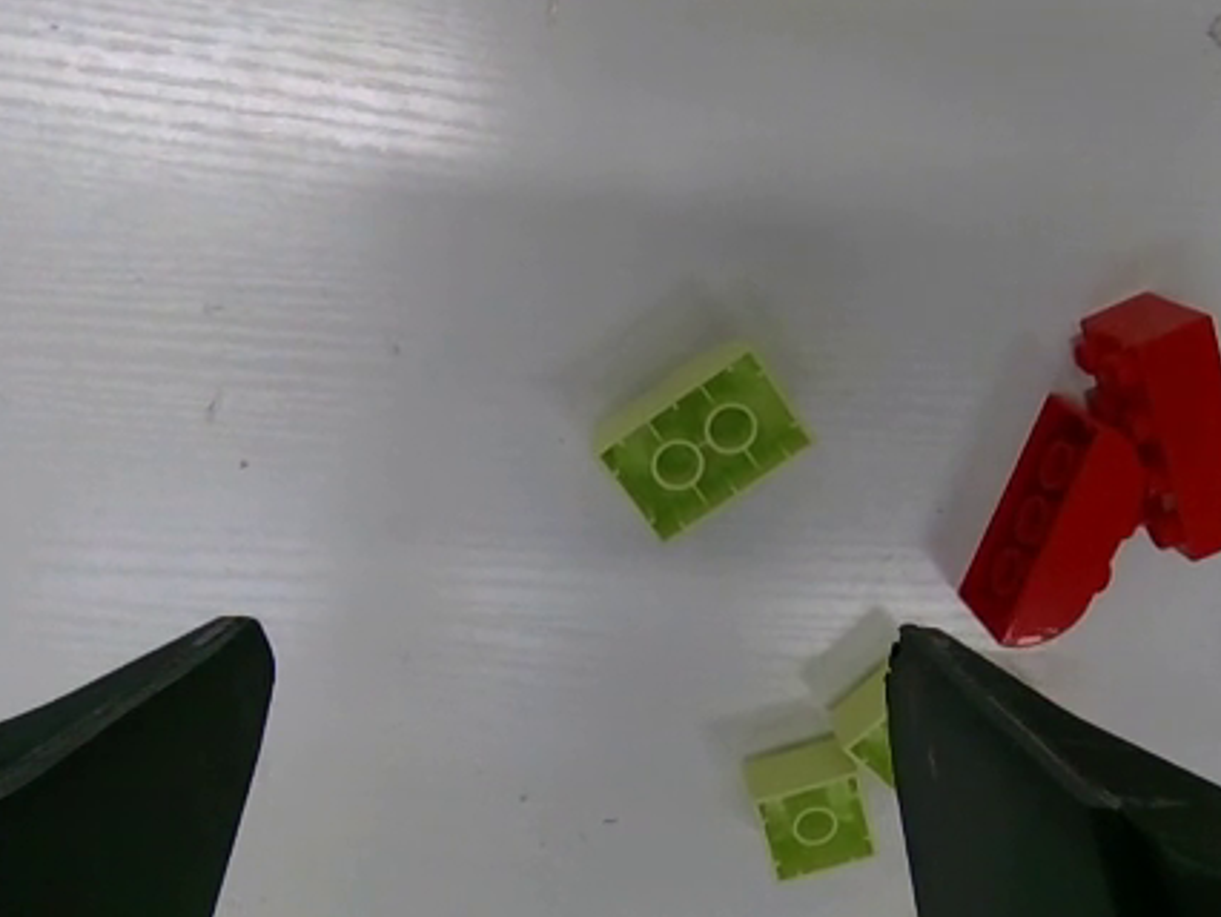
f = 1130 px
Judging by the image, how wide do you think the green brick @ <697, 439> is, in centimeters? 3.1
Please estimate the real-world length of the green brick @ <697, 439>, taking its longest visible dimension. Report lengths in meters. 0.045
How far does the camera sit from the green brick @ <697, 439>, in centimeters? 28.1
